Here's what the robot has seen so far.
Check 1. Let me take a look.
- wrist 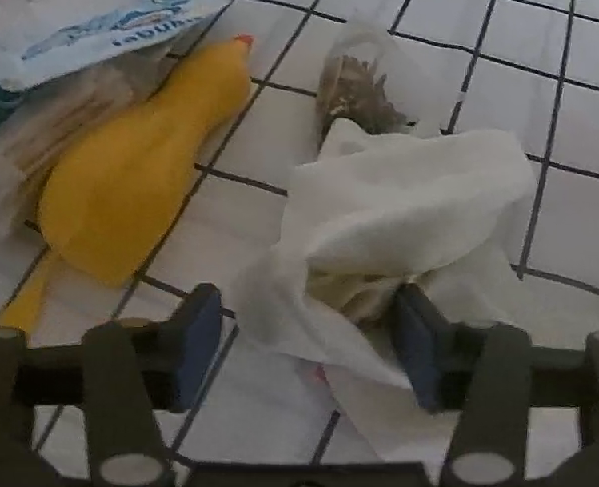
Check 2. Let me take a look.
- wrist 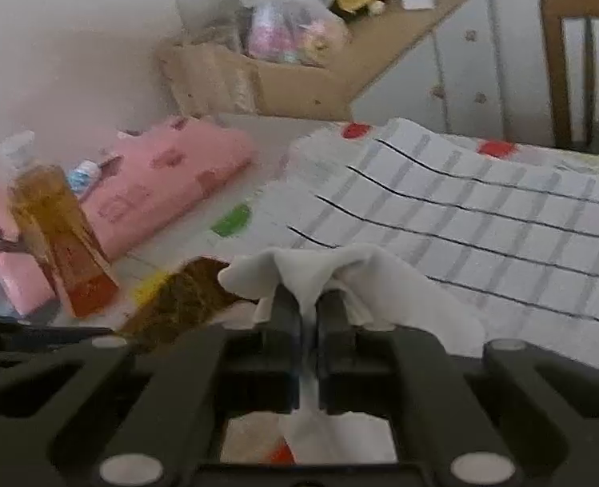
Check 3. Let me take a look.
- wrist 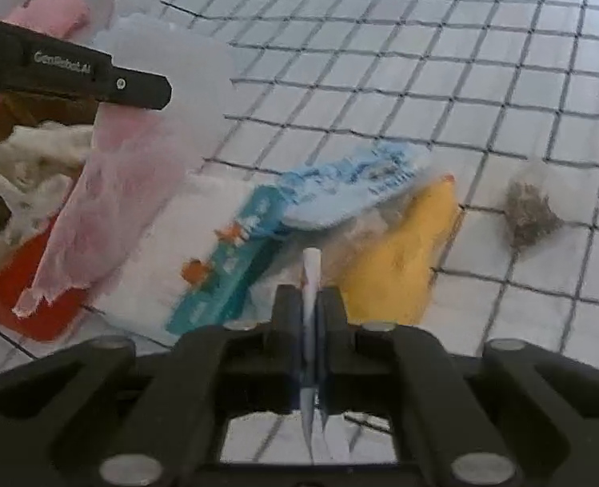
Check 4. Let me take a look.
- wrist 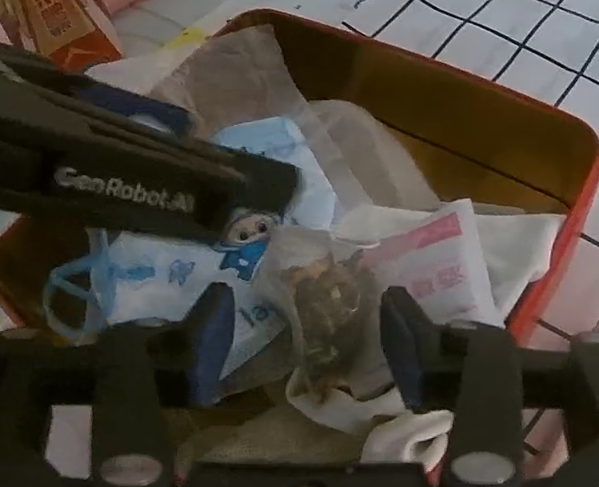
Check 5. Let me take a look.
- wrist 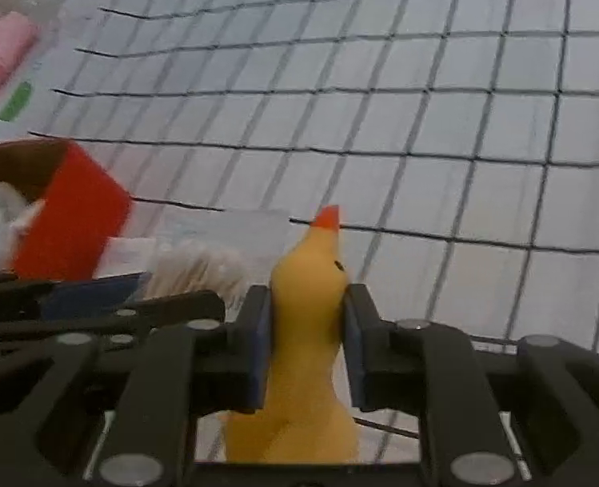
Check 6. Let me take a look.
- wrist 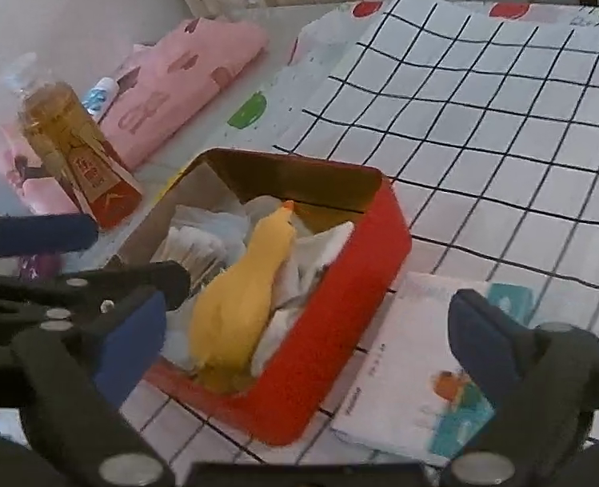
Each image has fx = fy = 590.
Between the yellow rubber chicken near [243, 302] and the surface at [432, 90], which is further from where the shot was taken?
the surface at [432, 90]
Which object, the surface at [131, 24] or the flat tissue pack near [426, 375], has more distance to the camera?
the surface at [131, 24]
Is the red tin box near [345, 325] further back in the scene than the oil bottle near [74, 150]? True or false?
false
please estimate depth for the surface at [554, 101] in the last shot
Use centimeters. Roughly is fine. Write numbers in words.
forty-five centimetres
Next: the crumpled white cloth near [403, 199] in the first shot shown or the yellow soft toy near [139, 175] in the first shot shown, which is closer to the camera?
the crumpled white cloth
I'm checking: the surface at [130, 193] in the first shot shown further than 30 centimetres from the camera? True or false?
false
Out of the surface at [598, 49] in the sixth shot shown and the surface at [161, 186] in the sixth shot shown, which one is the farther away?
the surface at [161, 186] in the sixth shot shown
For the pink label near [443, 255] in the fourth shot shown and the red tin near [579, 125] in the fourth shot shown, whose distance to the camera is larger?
the red tin
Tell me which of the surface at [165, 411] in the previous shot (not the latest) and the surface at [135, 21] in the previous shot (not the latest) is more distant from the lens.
the surface at [135, 21] in the previous shot (not the latest)
